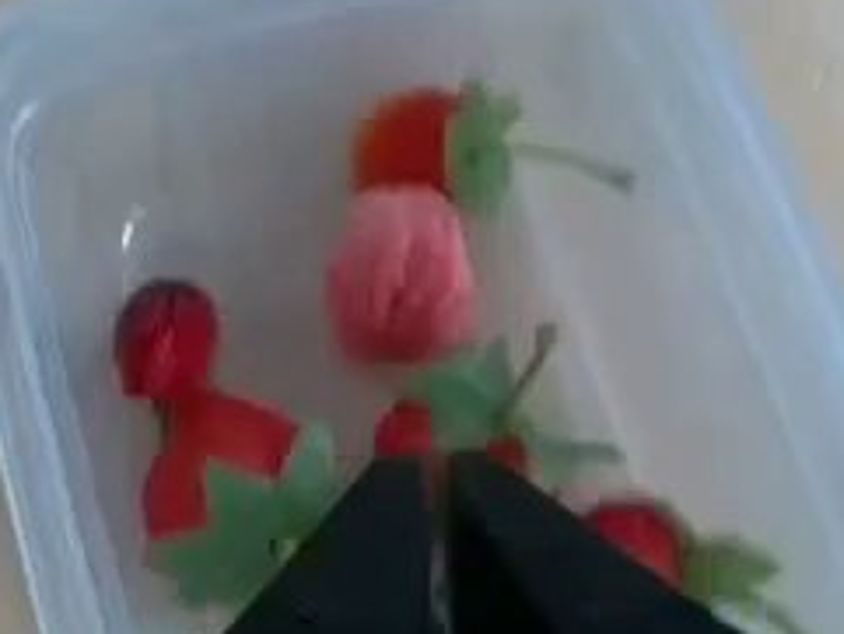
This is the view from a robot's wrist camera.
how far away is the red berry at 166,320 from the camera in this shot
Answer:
Roughly 0.198 metres from the viewpoint.
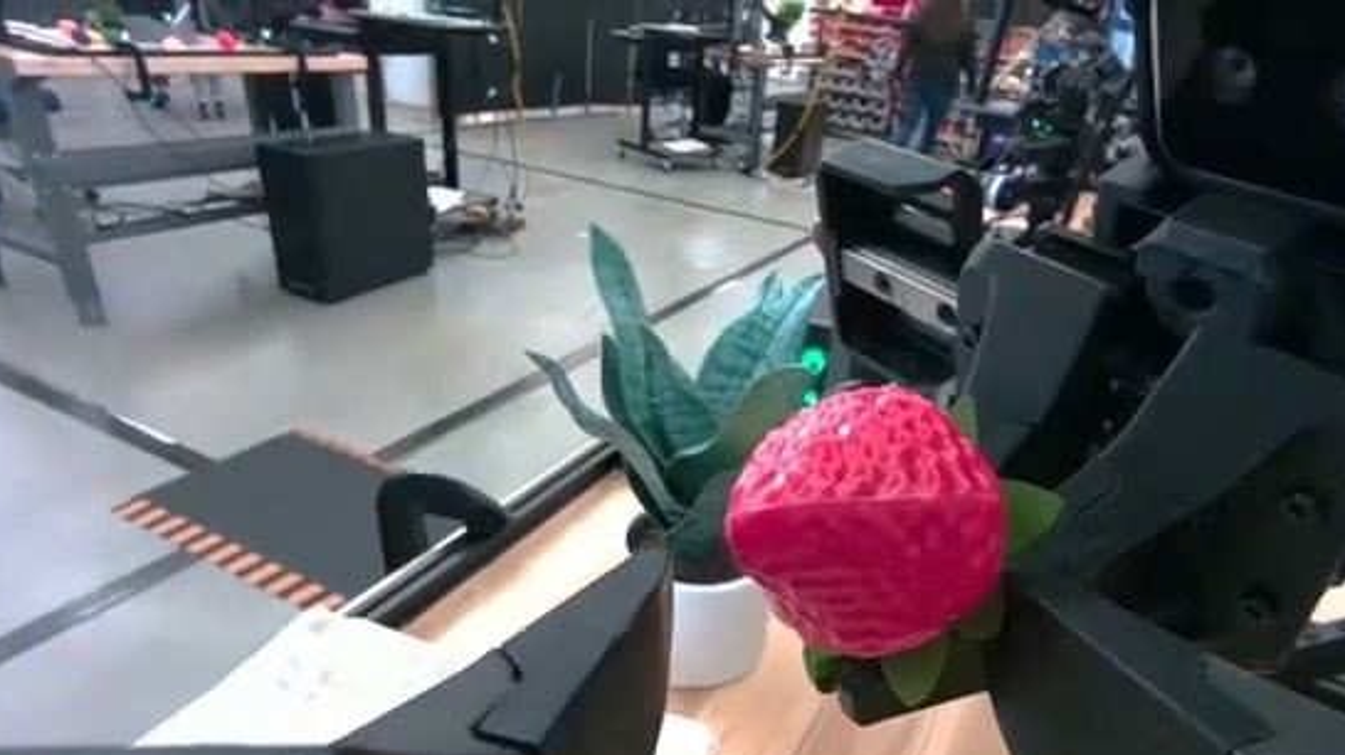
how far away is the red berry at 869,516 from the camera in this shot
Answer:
Roughly 0.087 metres from the viewpoint.
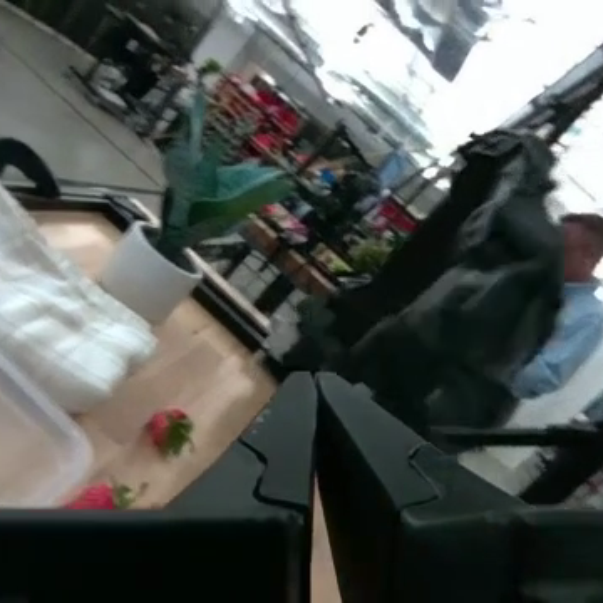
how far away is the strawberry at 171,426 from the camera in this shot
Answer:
Roughly 0.446 metres from the viewpoint.
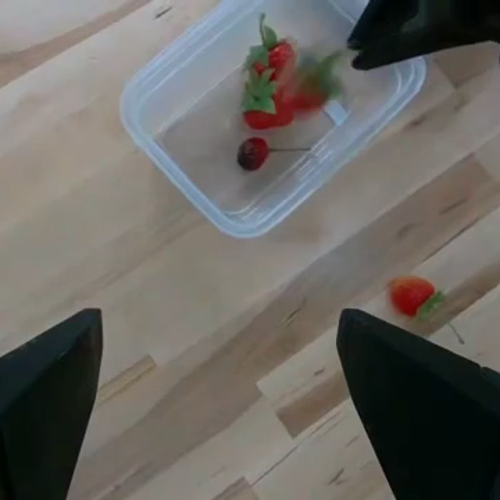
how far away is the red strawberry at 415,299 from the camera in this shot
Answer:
Roughly 0.299 metres from the viewpoint.
